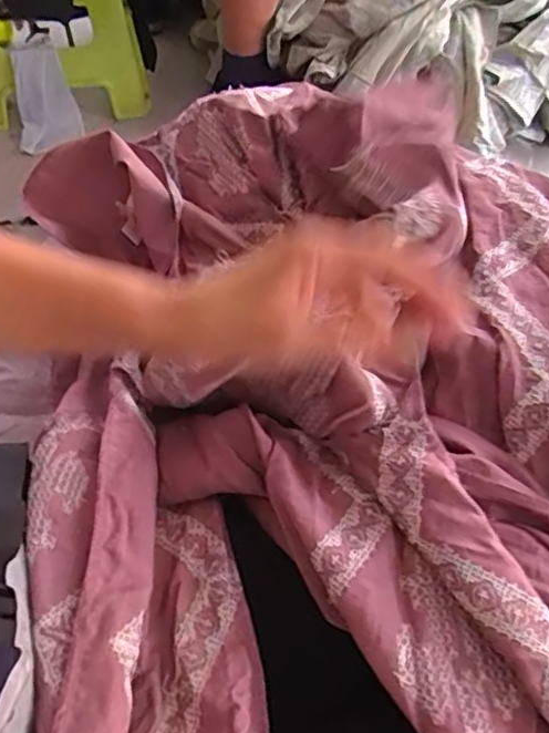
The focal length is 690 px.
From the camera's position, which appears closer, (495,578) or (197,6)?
(495,578)

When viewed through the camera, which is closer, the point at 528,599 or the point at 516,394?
the point at 528,599

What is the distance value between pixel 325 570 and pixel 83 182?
1.231 feet

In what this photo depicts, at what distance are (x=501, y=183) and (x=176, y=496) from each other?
0.35m

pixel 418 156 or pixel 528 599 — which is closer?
pixel 528 599

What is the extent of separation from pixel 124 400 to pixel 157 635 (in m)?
0.14

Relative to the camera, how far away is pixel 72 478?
44.6 cm

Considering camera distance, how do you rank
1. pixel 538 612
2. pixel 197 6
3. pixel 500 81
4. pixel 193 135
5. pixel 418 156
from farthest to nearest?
1. pixel 197 6
2. pixel 500 81
3. pixel 193 135
4. pixel 418 156
5. pixel 538 612

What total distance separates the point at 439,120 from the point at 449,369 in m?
0.19

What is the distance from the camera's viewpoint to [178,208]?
0.53m

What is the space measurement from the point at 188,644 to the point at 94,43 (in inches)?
40.37

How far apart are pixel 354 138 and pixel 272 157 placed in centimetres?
8.5

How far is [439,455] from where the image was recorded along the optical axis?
0.40 m

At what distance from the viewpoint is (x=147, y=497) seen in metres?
0.43

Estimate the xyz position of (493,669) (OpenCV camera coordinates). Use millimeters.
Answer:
(115, 158, 379)

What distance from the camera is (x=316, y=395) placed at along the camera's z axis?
0.43 m

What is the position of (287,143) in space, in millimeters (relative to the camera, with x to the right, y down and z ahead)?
(10, -182, 544)

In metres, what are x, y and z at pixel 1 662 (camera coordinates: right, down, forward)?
(-0.121, 0.130, 0.324)

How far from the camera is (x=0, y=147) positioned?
1141mm

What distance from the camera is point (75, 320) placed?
13.68 inches

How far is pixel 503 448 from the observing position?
16.83 inches

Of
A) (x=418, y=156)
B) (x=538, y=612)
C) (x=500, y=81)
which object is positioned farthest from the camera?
(x=500, y=81)

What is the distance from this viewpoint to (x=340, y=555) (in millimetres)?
388
